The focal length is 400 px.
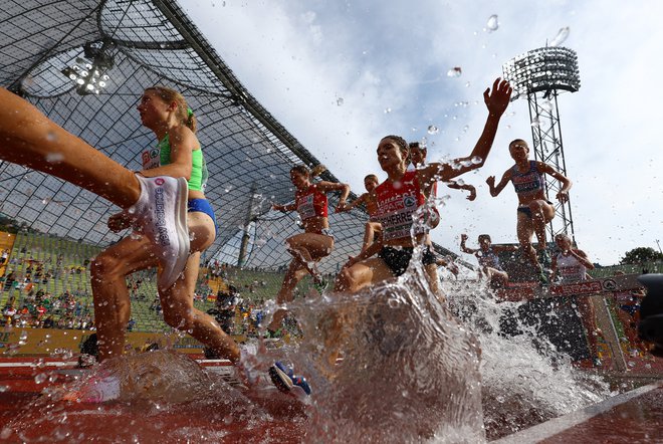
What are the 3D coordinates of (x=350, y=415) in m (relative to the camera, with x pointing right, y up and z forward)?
(0.08, -0.81, 1.69)

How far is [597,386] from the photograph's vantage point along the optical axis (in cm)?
366

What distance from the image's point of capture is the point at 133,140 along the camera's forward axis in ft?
92.7

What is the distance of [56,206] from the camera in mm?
30156

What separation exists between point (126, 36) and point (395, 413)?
76.6 feet

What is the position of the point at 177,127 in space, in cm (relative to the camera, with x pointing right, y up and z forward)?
(-106, 65, 278)

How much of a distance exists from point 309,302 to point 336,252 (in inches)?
1561

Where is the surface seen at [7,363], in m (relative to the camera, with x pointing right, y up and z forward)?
(-4.01, -1.75, 5.01)

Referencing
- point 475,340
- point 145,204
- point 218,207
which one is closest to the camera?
point 145,204

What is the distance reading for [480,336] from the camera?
529 centimetres

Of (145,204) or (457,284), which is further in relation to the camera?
(457,284)

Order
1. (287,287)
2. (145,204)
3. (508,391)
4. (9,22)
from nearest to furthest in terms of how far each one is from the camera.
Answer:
(145,204)
(508,391)
(287,287)
(9,22)

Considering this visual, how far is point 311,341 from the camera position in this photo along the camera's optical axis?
7.48 ft

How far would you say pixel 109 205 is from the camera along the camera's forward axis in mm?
32031

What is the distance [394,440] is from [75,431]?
1.28 meters

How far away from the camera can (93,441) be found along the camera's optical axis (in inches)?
59.1

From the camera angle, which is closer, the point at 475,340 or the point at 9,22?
the point at 475,340

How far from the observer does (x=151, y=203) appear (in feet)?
5.63

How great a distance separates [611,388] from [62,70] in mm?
28177

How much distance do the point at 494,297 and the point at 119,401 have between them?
4.90 m

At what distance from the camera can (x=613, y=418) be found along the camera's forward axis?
1835 mm

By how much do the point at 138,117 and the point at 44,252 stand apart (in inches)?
393

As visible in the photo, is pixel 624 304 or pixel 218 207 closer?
pixel 624 304
